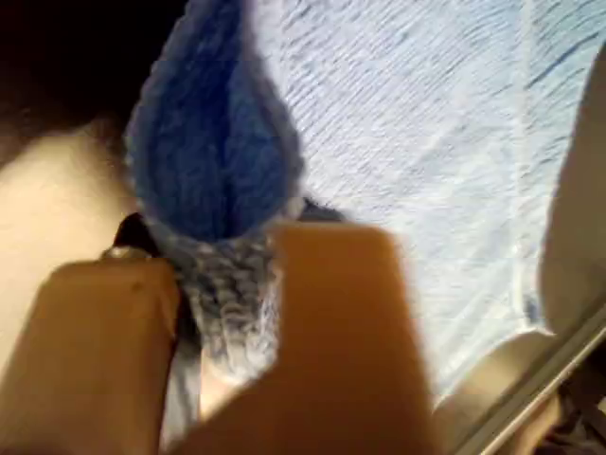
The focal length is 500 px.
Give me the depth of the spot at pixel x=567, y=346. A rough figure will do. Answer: ~61cm
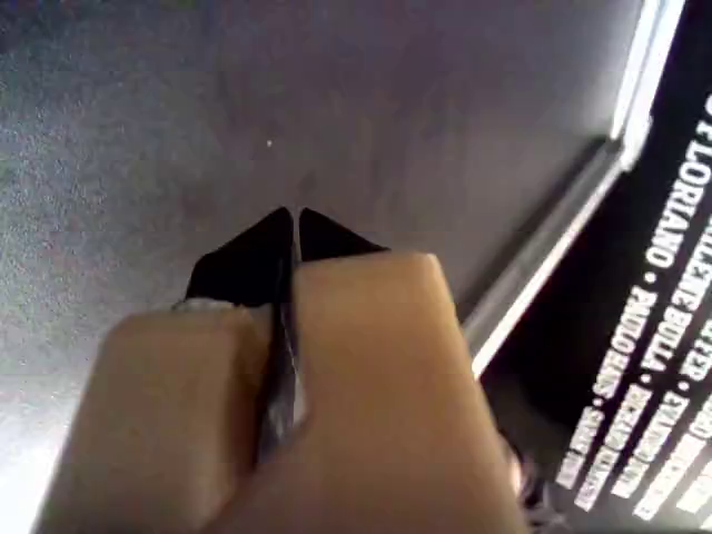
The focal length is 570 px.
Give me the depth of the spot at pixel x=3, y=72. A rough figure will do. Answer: ~16cm
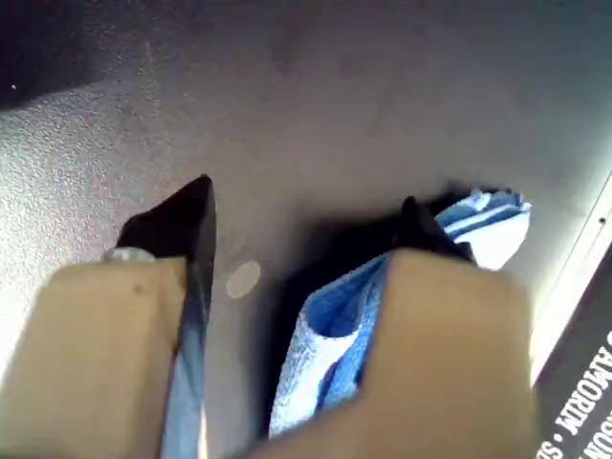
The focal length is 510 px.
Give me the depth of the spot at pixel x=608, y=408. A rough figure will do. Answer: ~62cm
